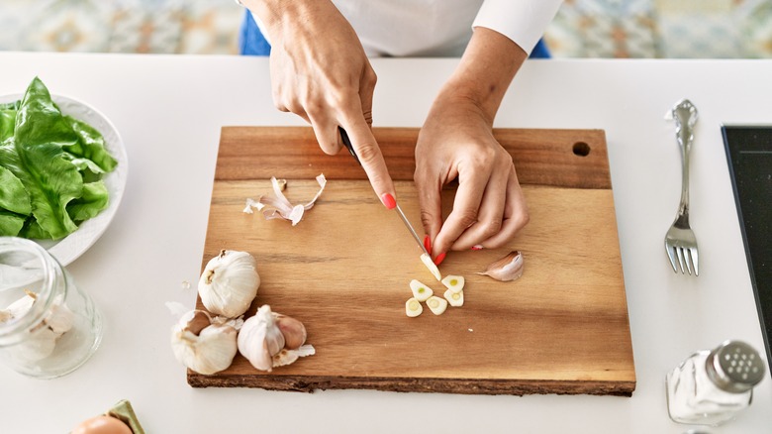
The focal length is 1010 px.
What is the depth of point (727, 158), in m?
1.063
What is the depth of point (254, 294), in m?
0.968
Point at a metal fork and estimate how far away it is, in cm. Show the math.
Location: (681, 224)
Opposite edges: (681, 271), (685, 99)
Size in pixels = √((685 - 681)² + (271 - 99)²) = 172 px
True size ≈ 17.3 cm
Depth = focal length × true size / size in pixels = 1010 × 17.3 / 172 = 101.6 cm
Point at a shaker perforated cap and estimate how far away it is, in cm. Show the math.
Location: (734, 367)
Opposite edges: (705, 362), (763, 372)
Size in pixels = √((763 - 705)² + (372 - 362)²) = 59 px
True size ≈ 4.9 cm
Depth = focal length × true size / size in pixels = 1010 × 4.9 / 59 = 83.9 cm
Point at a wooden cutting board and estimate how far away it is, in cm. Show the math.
Location: (382, 262)
Opposite edges: (208, 238), (624, 301)
Size in pixels = √((624 - 208)² + (301 - 238)²) = 421 px
True size ≈ 40.8 cm
Depth = focal length × true size / size in pixels = 1010 × 40.8 / 421 = 97.9 cm
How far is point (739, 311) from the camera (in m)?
0.982
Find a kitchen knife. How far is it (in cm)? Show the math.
Location: (397, 205)
Opposite edges: (337, 127), (431, 257)
Size in pixels = √((431 - 337)² + (257 - 127)²) = 160 px
True size ≈ 16.1 cm
Depth = focal length × true size / size in pixels = 1010 × 16.1 / 160 = 101.6 cm
